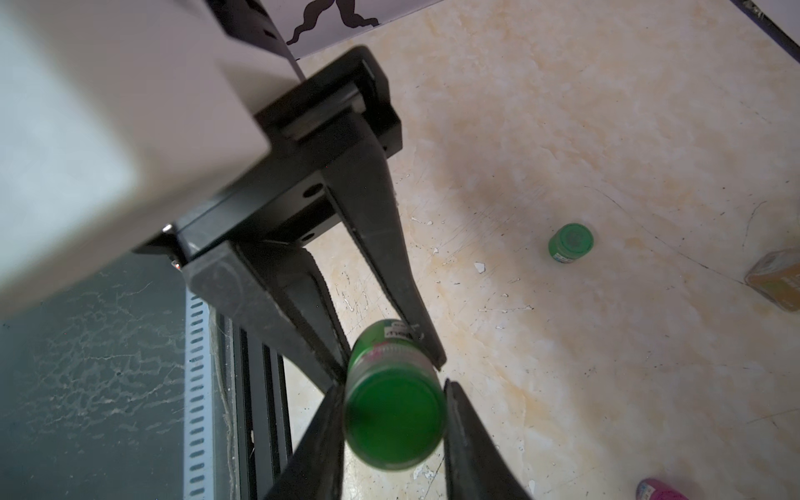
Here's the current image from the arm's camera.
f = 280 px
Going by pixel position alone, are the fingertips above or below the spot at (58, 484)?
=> The fingertips appear above the spot at (58, 484) in the picture.
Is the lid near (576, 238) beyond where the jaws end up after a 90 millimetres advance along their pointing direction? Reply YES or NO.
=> YES.
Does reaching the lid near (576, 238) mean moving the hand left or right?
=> The answer is right.
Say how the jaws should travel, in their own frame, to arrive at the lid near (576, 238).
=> Go 19.2 centimetres to the right, 4.0 centimetres down and 20.1 centimetres forward.
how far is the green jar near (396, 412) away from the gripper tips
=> About 1.1 centimetres straight-line.
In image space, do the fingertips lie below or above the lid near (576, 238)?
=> The fingertips appear below the lid near (576, 238) in the 2D image.
